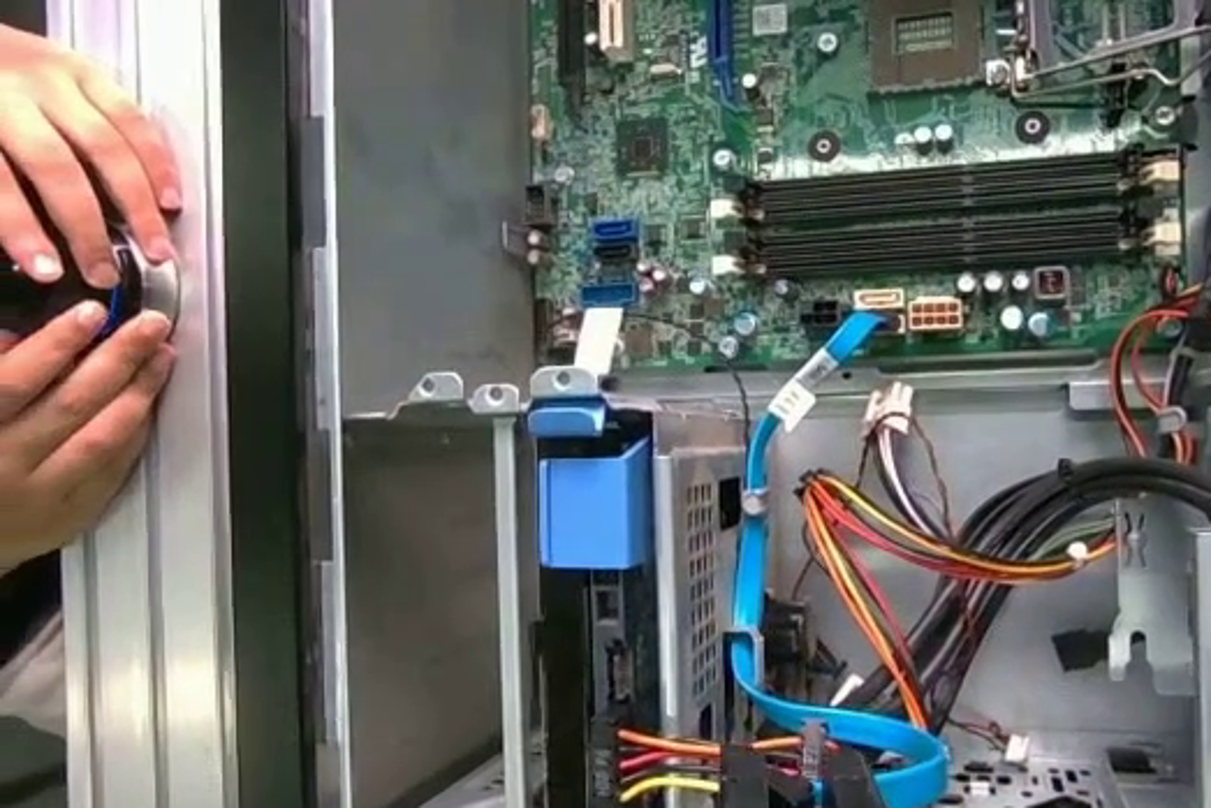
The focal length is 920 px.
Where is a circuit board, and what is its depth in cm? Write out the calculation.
Location: (686, 211)
Opposite edges: (533, 118), (1179, 118)
Apparent size = 1179 - 533 = 646 px
Physical size ≈ 24.1 cm
Distance from the camera = focal length × physical size / apparent size = 920 × 24.1 / 646 = 34.3 cm
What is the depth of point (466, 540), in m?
0.325
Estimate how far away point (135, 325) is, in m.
0.411
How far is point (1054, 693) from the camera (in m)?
0.341
